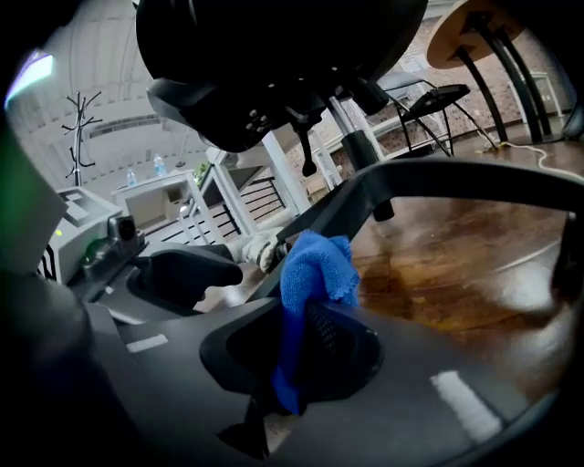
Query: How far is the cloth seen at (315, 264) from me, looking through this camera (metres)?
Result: Maybe 0.101 m.
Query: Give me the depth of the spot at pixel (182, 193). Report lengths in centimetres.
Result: It's 92.8 cm away.
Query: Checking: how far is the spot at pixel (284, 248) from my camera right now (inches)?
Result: Depth: 17.5 in.
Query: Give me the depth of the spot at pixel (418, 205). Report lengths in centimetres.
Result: Around 34.1 cm.
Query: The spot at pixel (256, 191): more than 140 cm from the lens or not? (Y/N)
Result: Y
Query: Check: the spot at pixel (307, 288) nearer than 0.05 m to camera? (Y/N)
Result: N
